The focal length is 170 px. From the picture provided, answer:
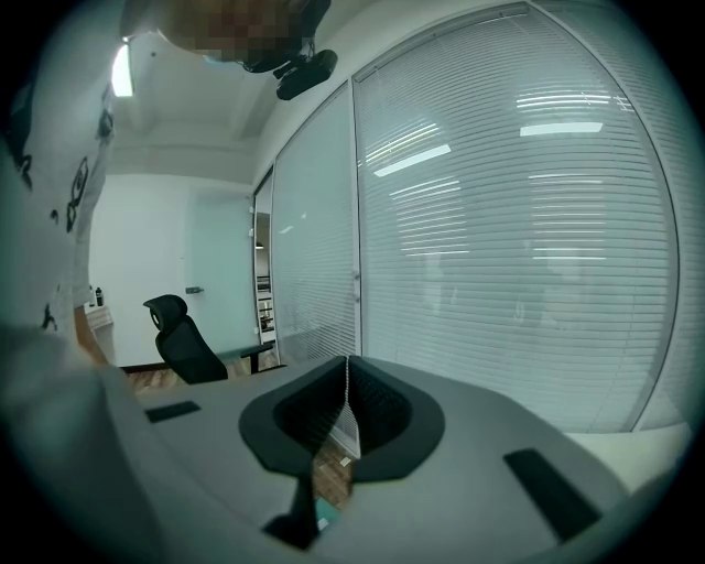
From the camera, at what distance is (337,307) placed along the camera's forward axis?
30.79 inches

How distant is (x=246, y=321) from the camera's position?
200.0 cm

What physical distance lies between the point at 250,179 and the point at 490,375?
296.3 centimetres

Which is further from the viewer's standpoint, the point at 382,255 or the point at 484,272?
the point at 382,255

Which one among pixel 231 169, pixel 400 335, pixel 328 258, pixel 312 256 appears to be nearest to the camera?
pixel 400 335

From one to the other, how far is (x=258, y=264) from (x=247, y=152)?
1.712 metres

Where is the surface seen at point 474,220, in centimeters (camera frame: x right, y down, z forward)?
(32.4, -15.7, 37.7)

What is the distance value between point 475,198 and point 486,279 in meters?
0.219

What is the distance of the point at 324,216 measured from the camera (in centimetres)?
81.5

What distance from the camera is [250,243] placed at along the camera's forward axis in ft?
6.602

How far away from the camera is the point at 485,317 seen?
374mm

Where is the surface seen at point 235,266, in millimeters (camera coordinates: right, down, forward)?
(-1542, -169, 1899)

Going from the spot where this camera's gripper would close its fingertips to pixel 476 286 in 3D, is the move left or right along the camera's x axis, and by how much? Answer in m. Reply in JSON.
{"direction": "right", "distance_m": 0.338}

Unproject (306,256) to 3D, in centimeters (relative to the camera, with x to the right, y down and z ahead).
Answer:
(-27.5, -13.4, 95.2)

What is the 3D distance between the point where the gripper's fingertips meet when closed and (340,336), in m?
0.715

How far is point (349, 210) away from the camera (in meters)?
0.684

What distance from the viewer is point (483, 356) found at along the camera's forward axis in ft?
1.229

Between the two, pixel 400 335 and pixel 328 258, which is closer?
pixel 400 335

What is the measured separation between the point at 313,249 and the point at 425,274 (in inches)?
24.61

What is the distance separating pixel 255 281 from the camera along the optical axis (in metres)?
2.047

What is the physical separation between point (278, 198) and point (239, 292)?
1.397 metres

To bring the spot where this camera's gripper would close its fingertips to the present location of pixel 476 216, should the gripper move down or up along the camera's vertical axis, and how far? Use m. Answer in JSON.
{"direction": "up", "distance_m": 0.220}

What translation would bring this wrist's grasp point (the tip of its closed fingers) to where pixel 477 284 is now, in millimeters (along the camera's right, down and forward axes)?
(339, -37, 280)

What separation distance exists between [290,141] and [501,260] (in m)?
1.639

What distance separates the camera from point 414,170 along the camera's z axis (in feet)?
1.561

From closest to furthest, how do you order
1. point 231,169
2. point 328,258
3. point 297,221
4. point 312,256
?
point 328,258 < point 312,256 < point 297,221 < point 231,169

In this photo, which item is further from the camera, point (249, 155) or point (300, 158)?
point (249, 155)
